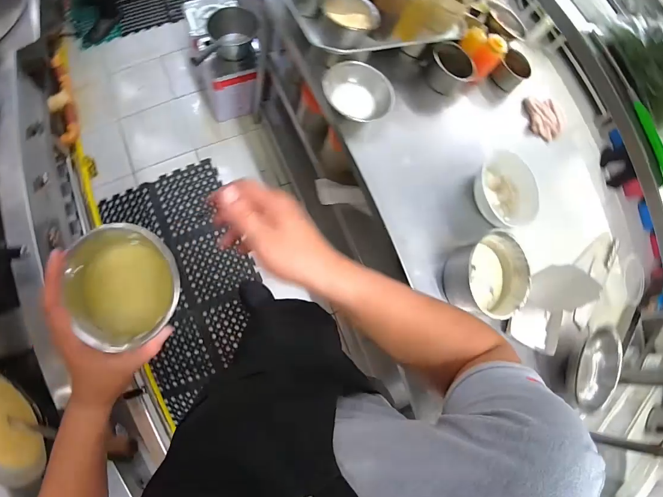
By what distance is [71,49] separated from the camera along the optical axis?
4.492ft

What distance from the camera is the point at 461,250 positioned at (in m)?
0.83

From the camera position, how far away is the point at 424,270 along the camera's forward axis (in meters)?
0.79

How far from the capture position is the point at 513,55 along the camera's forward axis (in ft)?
2.93

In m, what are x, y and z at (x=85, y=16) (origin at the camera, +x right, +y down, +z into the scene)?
(-1.408, -1.394, 1.506)

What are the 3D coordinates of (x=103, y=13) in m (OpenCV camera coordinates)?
(-1.283, -1.399, 1.539)

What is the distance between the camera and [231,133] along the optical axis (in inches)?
61.03

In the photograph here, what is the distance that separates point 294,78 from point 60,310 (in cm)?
107.4

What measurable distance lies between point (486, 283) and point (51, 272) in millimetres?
819

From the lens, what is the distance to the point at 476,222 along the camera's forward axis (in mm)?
841

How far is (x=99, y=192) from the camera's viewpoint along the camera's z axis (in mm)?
1410

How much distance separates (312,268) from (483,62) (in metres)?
0.79

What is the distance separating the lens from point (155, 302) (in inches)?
14.86

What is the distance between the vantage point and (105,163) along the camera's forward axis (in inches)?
56.71

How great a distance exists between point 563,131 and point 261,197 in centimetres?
110.1

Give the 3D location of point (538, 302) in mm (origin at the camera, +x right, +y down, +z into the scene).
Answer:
(552, 148, 860)

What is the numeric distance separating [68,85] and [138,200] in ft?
2.34
